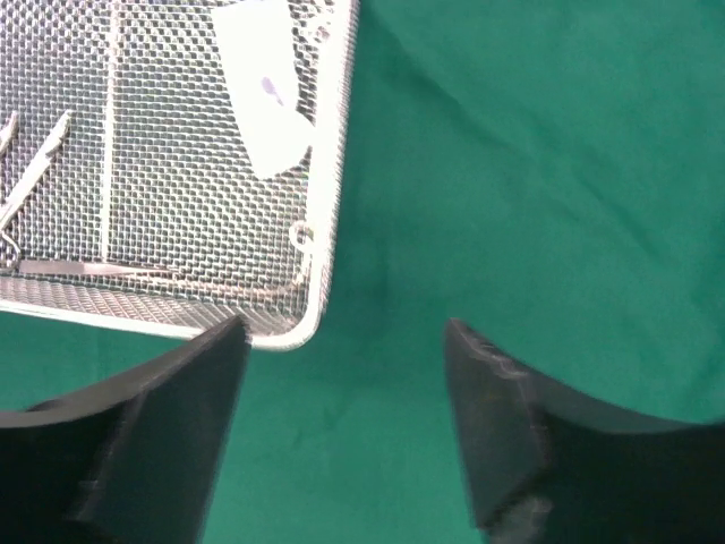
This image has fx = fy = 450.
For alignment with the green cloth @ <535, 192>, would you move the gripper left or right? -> Right.
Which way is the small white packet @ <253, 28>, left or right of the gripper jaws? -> Left.
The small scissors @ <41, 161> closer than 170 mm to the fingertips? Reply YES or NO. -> NO.
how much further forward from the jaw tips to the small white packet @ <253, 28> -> 240 mm.
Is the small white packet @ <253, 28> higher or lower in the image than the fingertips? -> Higher.
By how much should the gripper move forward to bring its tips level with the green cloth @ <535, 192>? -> 151 mm.
